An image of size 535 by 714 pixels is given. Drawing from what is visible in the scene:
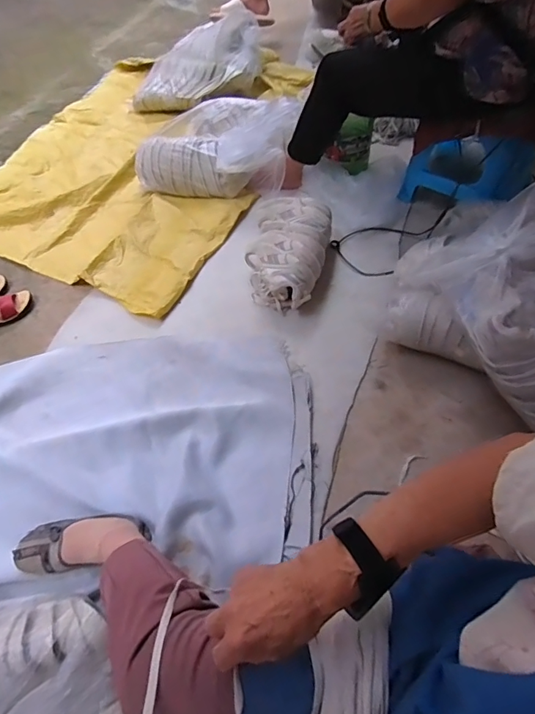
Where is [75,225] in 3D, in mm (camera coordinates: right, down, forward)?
(-613, -422, 1401)

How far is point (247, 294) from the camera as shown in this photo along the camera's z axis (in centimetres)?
119.8

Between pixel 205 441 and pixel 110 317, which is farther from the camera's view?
pixel 110 317

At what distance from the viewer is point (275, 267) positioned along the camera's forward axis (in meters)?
1.101

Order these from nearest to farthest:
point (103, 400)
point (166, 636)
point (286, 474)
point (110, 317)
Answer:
point (166, 636), point (286, 474), point (103, 400), point (110, 317)

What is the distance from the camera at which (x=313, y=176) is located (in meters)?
1.411

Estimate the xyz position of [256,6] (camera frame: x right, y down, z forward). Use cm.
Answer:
(-5.1, -159.5, 195.8)

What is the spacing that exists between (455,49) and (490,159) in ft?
1.053

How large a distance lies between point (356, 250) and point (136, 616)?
1.086 metres

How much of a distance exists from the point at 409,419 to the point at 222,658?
0.688 m

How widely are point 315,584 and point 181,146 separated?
1.320 metres

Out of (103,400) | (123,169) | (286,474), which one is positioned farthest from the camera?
(123,169)

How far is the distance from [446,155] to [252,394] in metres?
0.896

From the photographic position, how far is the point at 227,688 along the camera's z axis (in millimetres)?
439

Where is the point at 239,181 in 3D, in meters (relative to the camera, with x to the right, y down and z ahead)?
(-0.087, -0.556, 1.386)

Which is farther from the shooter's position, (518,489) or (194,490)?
(194,490)

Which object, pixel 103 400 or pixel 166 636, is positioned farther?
pixel 103 400

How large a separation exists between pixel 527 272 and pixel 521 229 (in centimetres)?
9.5

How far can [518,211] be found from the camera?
0.914m

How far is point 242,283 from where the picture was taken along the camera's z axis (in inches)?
48.06

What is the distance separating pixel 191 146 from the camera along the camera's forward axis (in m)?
1.358

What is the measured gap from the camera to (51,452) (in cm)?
94.9

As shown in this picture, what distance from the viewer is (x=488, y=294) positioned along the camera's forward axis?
2.896 feet
